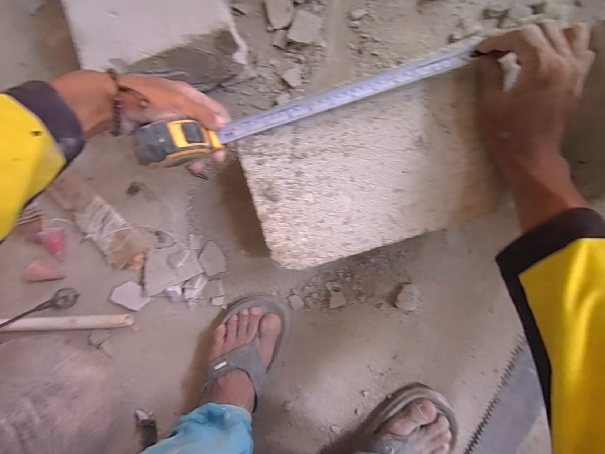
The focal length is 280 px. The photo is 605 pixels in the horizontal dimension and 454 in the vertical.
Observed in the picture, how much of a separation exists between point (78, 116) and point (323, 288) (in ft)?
1.209

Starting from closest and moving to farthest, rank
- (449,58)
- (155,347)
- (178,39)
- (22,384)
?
(449,58) < (178,39) < (22,384) < (155,347)

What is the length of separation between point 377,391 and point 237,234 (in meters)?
0.346

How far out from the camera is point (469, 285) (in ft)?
1.399

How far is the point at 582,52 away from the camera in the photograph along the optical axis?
0.254 metres

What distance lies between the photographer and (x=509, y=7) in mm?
395

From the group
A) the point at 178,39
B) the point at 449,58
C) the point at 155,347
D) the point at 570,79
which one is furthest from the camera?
the point at 155,347

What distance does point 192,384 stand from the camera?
497 mm

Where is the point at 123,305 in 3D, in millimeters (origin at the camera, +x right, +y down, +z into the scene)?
(-313, 137, 483)

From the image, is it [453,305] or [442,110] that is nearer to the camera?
[442,110]

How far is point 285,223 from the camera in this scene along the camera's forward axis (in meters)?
0.344

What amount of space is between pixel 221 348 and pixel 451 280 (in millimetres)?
379

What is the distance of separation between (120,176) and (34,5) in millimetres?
330

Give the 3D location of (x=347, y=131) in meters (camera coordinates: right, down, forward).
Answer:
(0.054, -0.115, 0.333)

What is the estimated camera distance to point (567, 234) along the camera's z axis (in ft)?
0.763

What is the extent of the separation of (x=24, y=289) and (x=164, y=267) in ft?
1.025

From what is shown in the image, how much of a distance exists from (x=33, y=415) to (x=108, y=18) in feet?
1.713

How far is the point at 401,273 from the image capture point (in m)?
0.437

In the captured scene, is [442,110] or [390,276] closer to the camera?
[442,110]

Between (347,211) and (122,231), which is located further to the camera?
(122,231)

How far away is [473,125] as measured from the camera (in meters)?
0.316

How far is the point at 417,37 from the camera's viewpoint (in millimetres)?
419

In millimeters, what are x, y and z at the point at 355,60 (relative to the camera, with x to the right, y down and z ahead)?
(82, -260, 431)
